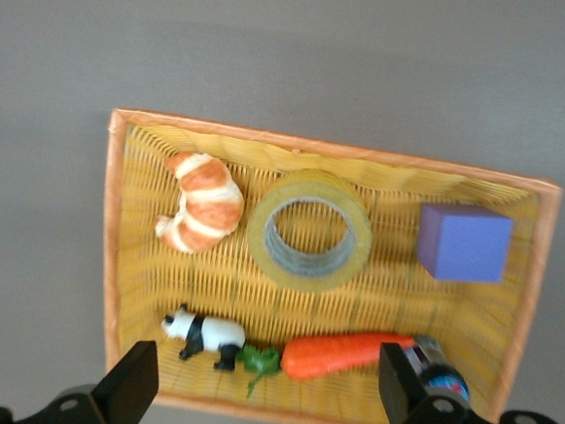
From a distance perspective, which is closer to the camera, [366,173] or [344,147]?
[344,147]

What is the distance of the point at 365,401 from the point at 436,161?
0.869 feet

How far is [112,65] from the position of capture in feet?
1.25

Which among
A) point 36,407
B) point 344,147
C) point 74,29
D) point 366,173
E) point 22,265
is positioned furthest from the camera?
point 36,407

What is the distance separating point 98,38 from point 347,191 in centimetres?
28.6

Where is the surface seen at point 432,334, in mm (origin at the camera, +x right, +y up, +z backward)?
(167, -136, -411)

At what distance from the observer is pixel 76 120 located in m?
0.39

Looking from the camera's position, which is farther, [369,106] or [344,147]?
[369,106]

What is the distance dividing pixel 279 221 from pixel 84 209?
0.21 metres

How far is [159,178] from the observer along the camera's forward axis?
0.38 metres

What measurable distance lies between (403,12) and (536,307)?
1.135 feet

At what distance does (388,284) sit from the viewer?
40.4cm

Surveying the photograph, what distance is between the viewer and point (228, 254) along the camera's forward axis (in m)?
0.41

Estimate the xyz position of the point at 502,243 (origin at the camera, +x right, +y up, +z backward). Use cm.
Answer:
(19.3, -2.8, -32.3)

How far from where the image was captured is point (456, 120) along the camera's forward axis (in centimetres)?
37.4

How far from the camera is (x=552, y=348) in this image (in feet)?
1.37

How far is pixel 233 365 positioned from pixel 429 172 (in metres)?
0.28

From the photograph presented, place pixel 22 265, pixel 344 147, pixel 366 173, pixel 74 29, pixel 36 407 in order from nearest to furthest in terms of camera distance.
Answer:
pixel 344 147 < pixel 366 173 < pixel 74 29 < pixel 22 265 < pixel 36 407

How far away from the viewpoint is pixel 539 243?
1.070 feet

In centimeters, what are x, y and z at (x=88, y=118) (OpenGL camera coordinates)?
(-19.9, 9.6, -39.2)

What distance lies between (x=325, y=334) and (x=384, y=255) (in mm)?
112

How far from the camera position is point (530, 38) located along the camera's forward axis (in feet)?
1.17
